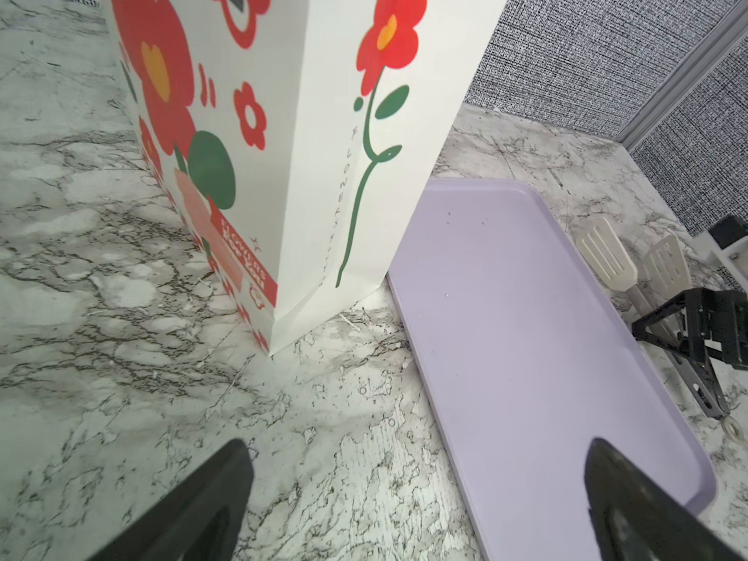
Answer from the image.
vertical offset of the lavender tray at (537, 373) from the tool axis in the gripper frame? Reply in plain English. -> You'd move 0.146 m down.
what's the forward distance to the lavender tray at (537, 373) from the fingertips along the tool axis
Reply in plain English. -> The lavender tray at (537, 373): 0.185 m.
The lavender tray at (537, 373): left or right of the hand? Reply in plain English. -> Right for the lavender tray at (537, 373).
